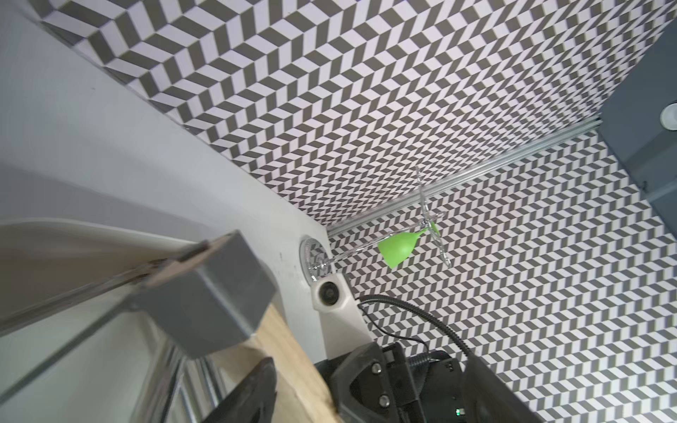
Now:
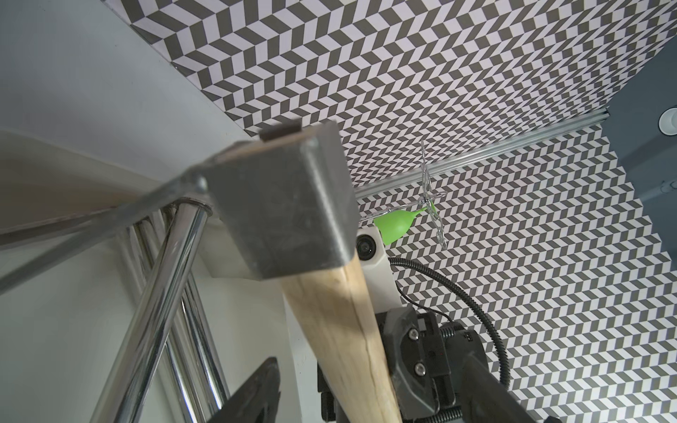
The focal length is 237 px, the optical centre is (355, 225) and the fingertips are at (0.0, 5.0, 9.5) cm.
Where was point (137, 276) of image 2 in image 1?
[156, 329]
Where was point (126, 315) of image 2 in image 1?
[145, 363]
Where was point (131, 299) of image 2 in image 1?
[150, 350]
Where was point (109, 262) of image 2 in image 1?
[134, 322]
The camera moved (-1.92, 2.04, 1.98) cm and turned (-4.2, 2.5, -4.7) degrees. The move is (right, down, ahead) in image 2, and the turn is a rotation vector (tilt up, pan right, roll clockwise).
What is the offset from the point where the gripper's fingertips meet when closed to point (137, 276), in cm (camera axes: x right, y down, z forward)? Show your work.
Match in image 1: (156, 329)
Lens distortion: small, but non-square pixels can throw off triangulation
Depth by eye ≈ 21.9 cm
Right of the camera ≈ -20.3 cm
Down from the camera ≈ 4.4 cm
Offset = (right, down, depth) - fingertips = (-20.3, 4.4, 21.9) - (0.0, 5.0, 9.5) = (-20.3, -0.6, 12.4) cm
If I closed now, would that point be between the fingertips? no
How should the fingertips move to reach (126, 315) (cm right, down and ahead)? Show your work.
Match in image 1: (145, 363)
Lens distortion: small, but non-square pixels can throw off triangulation
Depth by eye ≈ 21.3 cm
Right of the camera ≈ -20.7 cm
Down from the camera ≈ 7.6 cm
Offset = (right, down, depth) - fingertips = (-20.7, 7.6, 21.3) - (0.0, 5.0, 9.5) = (-20.7, 2.6, 11.8) cm
If I closed now, would that point be between the fingertips? no
